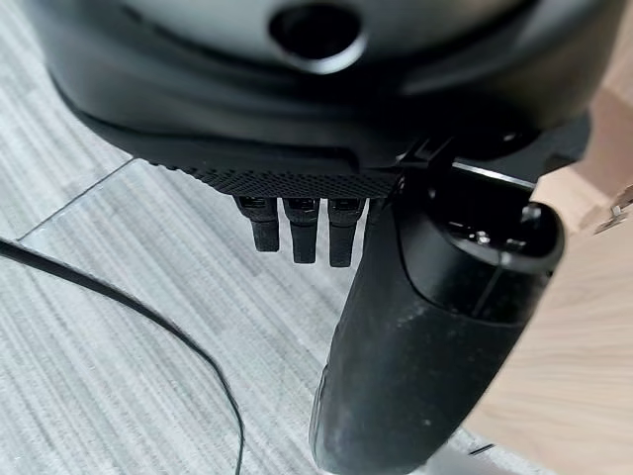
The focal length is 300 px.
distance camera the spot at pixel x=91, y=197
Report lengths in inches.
24.7
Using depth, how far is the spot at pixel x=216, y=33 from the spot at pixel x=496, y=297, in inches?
2.3
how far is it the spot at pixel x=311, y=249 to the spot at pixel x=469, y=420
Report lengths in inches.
20.0
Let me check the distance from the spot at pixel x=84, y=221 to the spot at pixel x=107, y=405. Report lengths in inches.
14.2
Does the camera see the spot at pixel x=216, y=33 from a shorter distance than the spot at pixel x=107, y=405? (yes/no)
yes
